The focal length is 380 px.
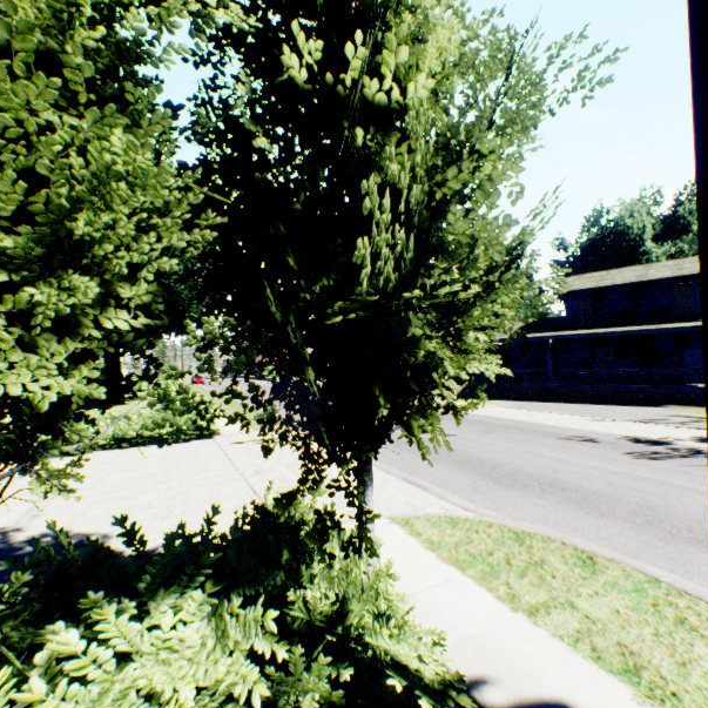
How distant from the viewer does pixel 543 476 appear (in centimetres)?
879

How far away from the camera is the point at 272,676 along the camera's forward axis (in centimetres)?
248

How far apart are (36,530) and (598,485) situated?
10928mm

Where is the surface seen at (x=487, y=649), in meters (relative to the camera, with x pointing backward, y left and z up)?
(-3.44, -1.24, -2.73)

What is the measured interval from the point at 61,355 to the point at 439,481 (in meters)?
8.02

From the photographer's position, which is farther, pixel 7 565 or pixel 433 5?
pixel 433 5

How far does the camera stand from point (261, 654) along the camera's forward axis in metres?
3.14

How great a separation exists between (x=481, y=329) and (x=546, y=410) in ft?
67.2

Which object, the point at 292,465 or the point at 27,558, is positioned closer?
the point at 27,558

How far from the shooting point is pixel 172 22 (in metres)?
2.09

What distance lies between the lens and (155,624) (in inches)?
102

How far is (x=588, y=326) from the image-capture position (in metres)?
28.3

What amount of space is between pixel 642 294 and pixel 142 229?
32632mm

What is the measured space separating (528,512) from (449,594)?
10.5 ft

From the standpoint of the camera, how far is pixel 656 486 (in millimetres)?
7882

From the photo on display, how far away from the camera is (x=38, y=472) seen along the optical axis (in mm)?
2360

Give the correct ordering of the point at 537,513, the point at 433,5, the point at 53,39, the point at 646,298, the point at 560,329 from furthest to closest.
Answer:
the point at 560,329
the point at 646,298
the point at 537,513
the point at 433,5
the point at 53,39

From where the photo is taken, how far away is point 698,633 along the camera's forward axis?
356 centimetres

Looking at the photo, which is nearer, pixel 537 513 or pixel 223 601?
pixel 223 601

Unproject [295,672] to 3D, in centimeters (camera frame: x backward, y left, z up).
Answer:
(-243, 38, -207)

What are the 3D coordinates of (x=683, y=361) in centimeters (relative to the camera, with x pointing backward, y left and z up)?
(-2496, -2198, -47)

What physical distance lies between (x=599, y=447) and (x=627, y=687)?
9.93 meters

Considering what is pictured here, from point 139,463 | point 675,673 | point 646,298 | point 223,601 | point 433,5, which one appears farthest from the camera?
point 646,298
